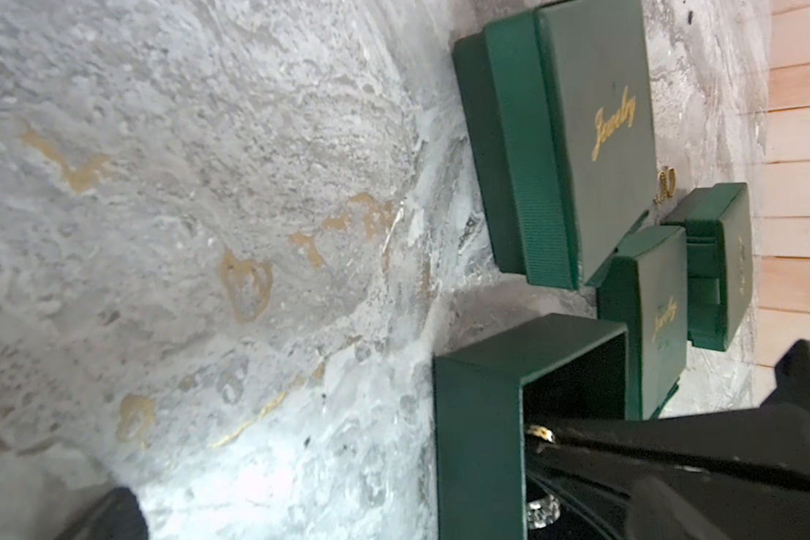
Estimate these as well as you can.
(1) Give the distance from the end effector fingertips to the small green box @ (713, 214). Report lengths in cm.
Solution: 30.0 cm
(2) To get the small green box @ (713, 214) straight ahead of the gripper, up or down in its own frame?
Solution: down
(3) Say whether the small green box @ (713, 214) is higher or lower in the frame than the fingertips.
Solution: higher
